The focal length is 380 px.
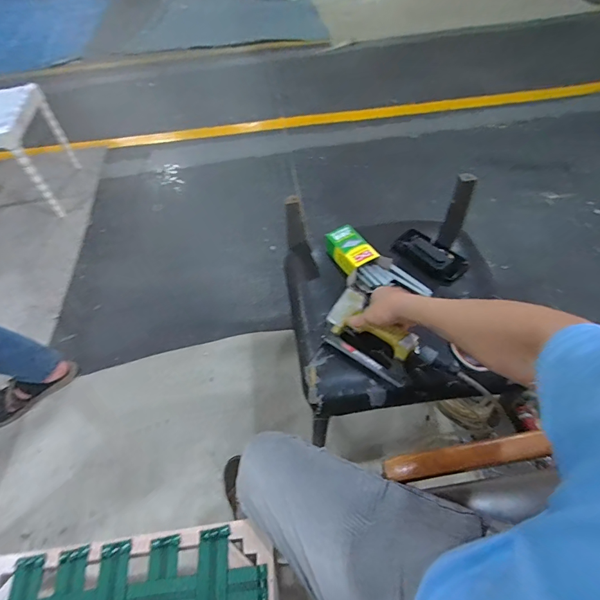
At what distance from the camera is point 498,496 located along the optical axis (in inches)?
24.30

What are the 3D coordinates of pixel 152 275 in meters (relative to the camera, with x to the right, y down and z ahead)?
(-0.635, -0.106, 1.639)

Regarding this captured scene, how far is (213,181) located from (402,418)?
1476mm

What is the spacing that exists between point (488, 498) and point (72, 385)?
120.7cm

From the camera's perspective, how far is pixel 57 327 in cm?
142.6

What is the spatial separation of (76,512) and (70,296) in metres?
0.847

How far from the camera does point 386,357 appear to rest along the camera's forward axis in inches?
28.04

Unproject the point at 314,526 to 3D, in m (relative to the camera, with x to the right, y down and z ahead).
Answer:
(0.020, 0.307, 0.514)

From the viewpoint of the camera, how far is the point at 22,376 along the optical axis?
1.154 m

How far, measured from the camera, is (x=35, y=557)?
59.1 cm

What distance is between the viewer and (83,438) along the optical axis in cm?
113.2

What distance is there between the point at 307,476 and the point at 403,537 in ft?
0.487

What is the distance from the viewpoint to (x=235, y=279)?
1600 mm

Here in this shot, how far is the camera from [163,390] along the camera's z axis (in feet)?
3.967

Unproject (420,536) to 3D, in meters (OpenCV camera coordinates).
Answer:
(0.143, 0.279, 0.448)

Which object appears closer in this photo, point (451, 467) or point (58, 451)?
point (451, 467)

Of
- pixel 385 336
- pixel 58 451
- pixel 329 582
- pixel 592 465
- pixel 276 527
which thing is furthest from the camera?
pixel 58 451

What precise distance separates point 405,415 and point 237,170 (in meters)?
1.428

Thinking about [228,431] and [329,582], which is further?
[228,431]

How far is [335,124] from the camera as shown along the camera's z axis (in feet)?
8.139

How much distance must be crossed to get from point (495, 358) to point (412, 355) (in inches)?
9.08

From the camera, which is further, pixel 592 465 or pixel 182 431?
pixel 182 431

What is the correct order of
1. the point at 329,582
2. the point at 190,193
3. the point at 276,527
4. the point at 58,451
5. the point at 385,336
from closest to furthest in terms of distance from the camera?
the point at 329,582 → the point at 276,527 → the point at 385,336 → the point at 58,451 → the point at 190,193
